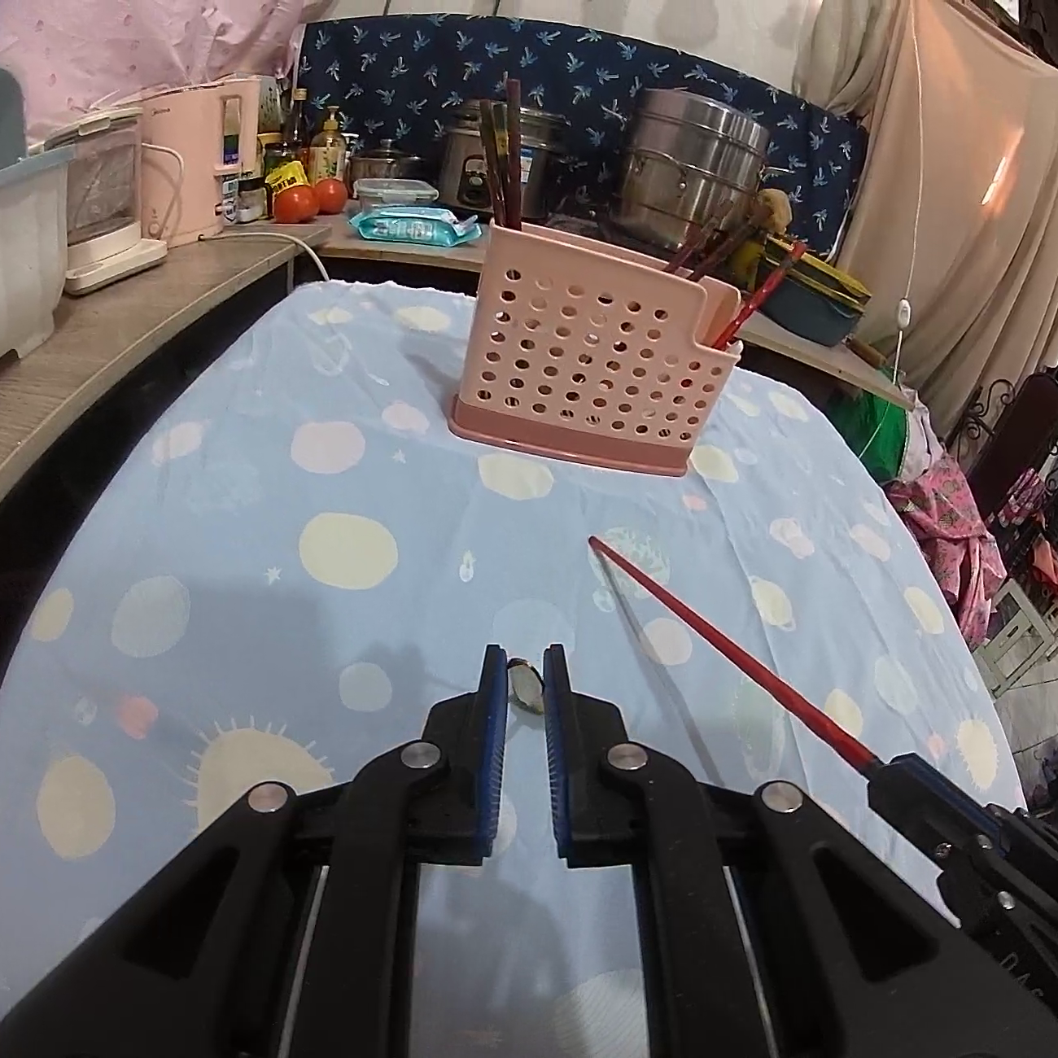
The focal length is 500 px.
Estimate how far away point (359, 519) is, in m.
0.27
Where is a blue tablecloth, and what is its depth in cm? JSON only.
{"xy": [238, 587], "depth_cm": 21.8}
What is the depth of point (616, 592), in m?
0.27
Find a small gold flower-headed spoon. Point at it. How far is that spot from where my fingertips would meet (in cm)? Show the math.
Where the fingertips would meet: at (524, 658), depth: about 13.1 cm
Small gold flower-headed spoon: at (525, 692), depth: about 21.6 cm
Forward = object depth - fingertip depth = 21.6 - 13.1 = 8.5 cm
Right of the fingertips: about 0.0 cm
Down from the fingertips: about 3.9 cm
Straight-line distance = sqrt(forward^2 + right^2 + down^2) = sqrt(8.5^2 + 0.0^2 + 3.9^2) = 9.4 cm
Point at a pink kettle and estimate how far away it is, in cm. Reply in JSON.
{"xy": [206, 170], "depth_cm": 44.7}
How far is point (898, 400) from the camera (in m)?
0.72
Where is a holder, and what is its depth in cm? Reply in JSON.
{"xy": [593, 366], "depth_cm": 30.8}
